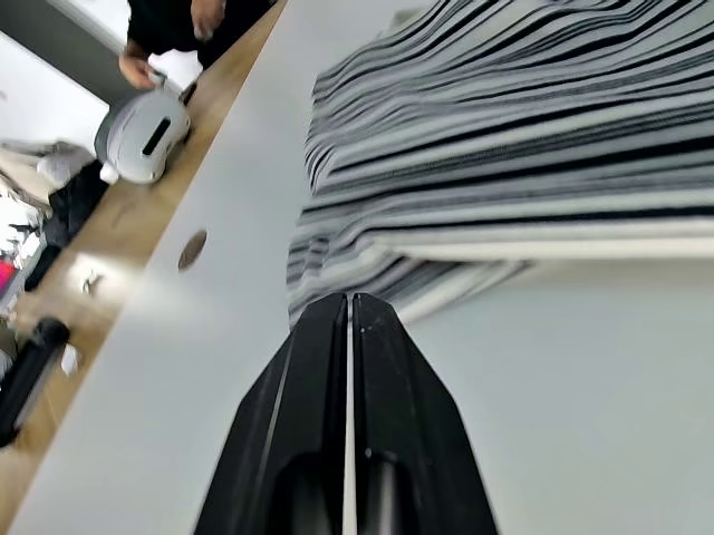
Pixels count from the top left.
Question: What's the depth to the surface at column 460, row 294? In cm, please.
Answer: about 15 cm

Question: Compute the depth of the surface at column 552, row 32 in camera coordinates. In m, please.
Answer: about 0.18 m

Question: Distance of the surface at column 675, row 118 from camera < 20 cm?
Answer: yep

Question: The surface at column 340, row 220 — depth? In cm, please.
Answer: about 21 cm

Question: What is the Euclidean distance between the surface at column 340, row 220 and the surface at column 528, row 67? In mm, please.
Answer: about 129 mm

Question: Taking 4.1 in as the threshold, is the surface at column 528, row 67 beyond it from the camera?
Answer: yep

